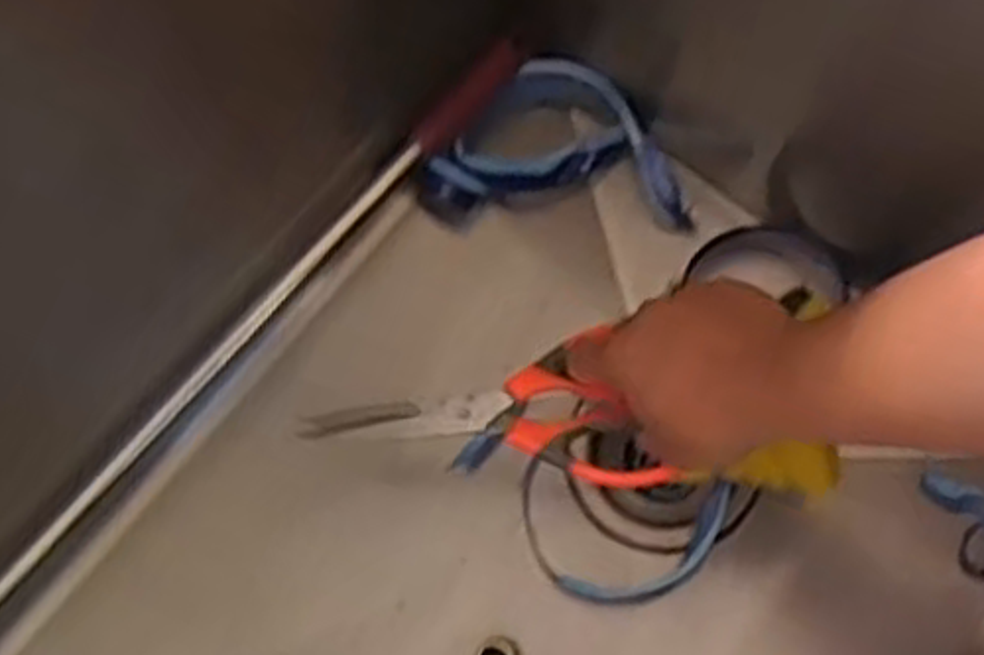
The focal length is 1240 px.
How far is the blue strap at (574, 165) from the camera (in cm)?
74.9
